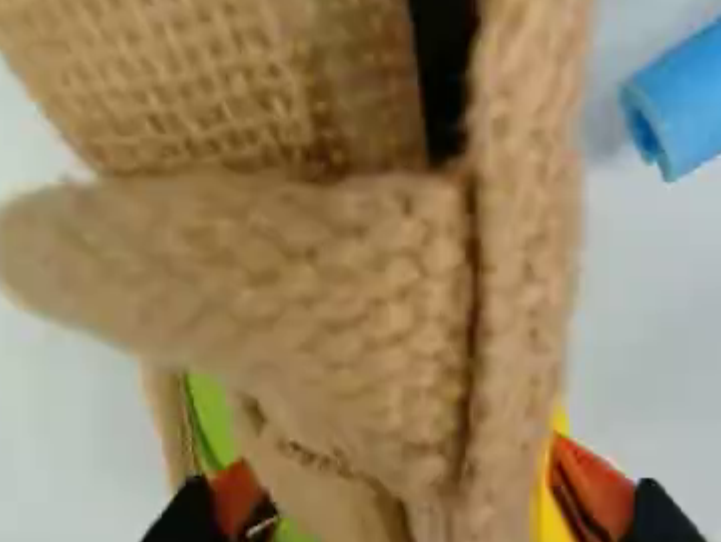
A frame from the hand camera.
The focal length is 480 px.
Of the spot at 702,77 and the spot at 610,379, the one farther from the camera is the spot at 610,379.
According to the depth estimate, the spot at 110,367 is 0.322 m from the camera.
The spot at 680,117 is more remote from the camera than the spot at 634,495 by 0.084 m.
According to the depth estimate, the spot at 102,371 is 0.322 m from the camera.
